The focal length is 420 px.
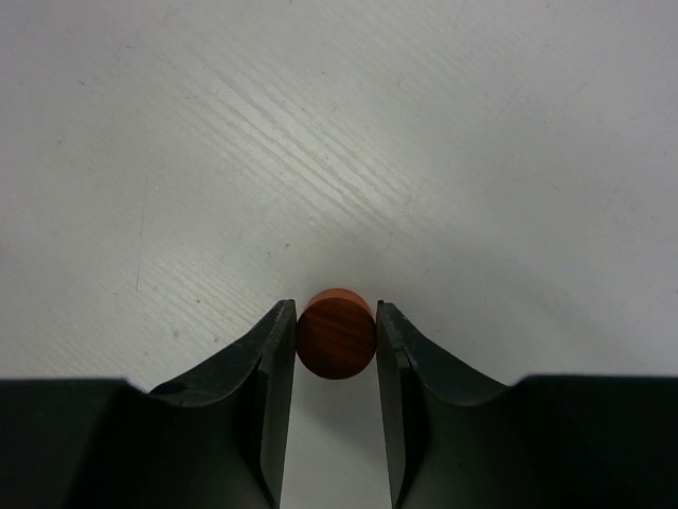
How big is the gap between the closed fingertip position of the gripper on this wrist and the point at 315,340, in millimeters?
18

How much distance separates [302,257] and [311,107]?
61mm

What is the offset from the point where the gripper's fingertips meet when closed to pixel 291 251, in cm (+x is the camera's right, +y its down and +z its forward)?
(-1.8, -2.1, 2.2)

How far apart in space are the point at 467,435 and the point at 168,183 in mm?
157

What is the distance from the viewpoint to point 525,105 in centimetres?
16.7

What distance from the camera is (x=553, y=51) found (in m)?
0.167

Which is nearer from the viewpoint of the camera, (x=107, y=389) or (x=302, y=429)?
(x=107, y=389)

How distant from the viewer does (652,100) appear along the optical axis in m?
0.166

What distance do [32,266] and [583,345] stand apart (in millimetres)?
232

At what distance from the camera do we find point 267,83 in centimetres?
16.9

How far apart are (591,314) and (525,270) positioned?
0.107ft

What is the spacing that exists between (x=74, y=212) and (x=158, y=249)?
0.127ft

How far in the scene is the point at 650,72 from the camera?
166 mm

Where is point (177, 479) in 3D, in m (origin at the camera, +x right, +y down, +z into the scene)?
(-0.020, 0.029, 0.052)

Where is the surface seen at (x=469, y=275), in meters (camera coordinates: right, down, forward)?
(0.055, 0.009, 0.170)

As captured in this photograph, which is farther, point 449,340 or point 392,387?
point 449,340

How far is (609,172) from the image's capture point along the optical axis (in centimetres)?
16.8

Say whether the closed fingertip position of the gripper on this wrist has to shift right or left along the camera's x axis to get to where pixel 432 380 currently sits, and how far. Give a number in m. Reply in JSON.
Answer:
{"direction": "right", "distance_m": 0.018}

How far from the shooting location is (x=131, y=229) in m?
0.172

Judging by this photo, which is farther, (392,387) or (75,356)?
(75,356)

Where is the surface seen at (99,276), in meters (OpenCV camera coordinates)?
(-0.099, 0.010, 0.173)

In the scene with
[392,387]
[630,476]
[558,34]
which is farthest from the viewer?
[558,34]

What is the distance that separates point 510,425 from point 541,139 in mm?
156

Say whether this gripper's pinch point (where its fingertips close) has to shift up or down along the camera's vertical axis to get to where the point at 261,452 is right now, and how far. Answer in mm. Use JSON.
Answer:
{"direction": "down", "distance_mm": 20}

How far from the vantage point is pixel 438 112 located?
16.8 cm

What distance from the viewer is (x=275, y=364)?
104mm

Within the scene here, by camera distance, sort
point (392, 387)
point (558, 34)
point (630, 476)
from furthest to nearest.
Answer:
point (558, 34) > point (392, 387) > point (630, 476)
